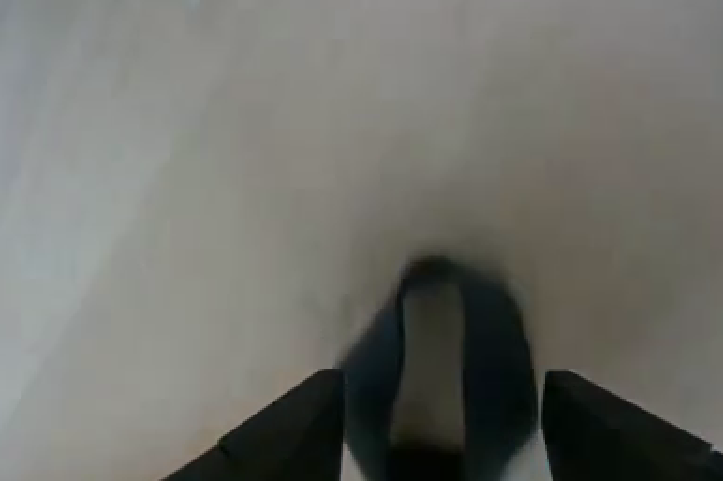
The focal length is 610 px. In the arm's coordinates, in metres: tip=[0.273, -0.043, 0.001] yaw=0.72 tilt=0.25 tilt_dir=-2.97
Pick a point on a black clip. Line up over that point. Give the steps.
Black clip: at (433, 390)
Going straight down, the gripper lands at: (441, 397)
Offset right in the picture ~ 0.000 m
Offset up in the picture ~ 0.004 m
Picture right, in the arm's axes = (cos(yaw), sin(yaw)) = (cos(0.72), sin(0.72)) = (0.752, 0.659)
Picture up, in the arm's axes = (-sin(yaw), cos(yaw)) = (-0.659, 0.752)
Move = offset right * picture right + offset up * picture up = 0.000 * (0.752, 0.659) + 0.004 * (-0.659, 0.752) = (-0.003, 0.003) m
Target = tip + move = (0.273, -0.043) + (-0.003, 0.003) = (0.270, -0.040) m
Distance to move = sqrt((-0.003)**2 + 0.003**2) = 0.004 m
Lined up already (within 0.02 m)? 0.004 < 0.02, so yes
